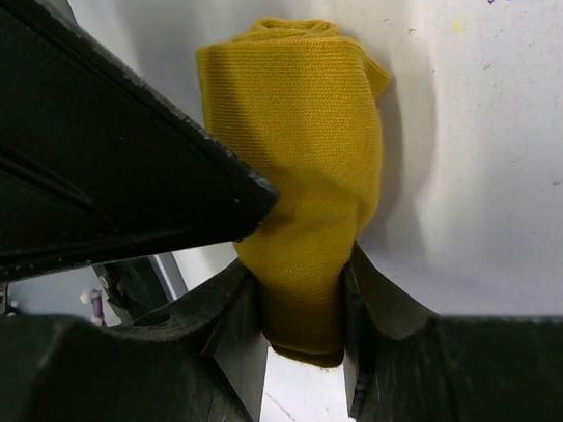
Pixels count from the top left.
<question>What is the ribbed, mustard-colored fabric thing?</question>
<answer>It looks like a folded or rolled-up sock.</answer>
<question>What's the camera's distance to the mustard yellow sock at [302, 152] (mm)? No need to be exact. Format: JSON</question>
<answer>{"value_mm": 95}</answer>
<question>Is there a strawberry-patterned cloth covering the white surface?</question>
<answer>No, the surface is bare.</answer>
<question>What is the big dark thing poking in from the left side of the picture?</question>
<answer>It looks like a black part of the gripper, with a blunt, rounded tip.</answer>
